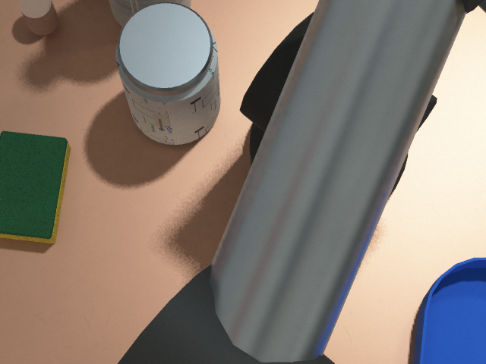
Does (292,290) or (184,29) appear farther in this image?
(184,29)

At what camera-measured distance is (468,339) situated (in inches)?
38.39

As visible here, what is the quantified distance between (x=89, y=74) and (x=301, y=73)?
0.436 m

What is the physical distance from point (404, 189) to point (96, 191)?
0.275m

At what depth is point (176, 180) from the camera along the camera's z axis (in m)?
1.015

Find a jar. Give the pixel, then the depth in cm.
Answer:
[169,72], 88.9 cm

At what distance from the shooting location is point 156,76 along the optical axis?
2.914 ft

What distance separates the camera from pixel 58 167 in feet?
3.247

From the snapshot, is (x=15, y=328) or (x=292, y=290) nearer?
(x=292, y=290)

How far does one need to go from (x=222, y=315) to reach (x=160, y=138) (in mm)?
384

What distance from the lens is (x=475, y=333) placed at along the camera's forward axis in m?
0.976

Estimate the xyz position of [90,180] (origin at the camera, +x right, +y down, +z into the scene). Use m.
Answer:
(-0.136, -0.002, 1.015)

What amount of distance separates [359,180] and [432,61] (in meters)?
0.079

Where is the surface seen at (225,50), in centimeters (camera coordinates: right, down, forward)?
(-1.6, -12.1, 104.6)

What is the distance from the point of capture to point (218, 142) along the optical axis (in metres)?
1.024

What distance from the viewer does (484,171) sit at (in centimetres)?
101.6

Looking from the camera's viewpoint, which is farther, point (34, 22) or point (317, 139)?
point (34, 22)

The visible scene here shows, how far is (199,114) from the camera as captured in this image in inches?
37.78
